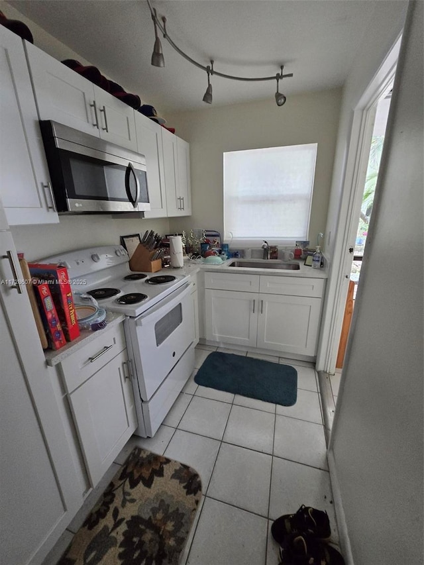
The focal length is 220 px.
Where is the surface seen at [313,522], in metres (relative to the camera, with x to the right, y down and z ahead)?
(0.47, 1.11, 1.03)

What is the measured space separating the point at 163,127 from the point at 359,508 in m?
2.83

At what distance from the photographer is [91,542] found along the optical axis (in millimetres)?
1032

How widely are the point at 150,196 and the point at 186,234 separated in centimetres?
97

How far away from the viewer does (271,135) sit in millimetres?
2379

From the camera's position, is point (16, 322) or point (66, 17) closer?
point (16, 322)

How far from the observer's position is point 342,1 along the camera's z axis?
122cm

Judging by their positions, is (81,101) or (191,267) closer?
(81,101)

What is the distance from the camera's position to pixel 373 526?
761 mm

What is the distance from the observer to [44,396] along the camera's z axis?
866mm

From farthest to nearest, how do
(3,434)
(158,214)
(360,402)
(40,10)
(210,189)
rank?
(210,189) > (158,214) > (40,10) > (360,402) > (3,434)

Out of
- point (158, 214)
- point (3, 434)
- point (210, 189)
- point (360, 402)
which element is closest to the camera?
point (3, 434)

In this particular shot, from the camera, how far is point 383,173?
2.93ft

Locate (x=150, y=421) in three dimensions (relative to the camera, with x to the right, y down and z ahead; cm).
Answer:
(-39, 89, 143)

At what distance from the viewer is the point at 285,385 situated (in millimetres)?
1955

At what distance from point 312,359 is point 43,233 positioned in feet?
8.23

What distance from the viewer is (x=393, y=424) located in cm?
68

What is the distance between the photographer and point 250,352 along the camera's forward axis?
2.43m

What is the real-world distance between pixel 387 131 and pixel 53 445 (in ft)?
6.00

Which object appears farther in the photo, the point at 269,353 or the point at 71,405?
the point at 269,353

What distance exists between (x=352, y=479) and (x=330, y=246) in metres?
1.64

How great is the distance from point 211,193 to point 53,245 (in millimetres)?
1815

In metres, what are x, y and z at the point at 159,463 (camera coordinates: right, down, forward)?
(-0.32, 1.10, 1.35)
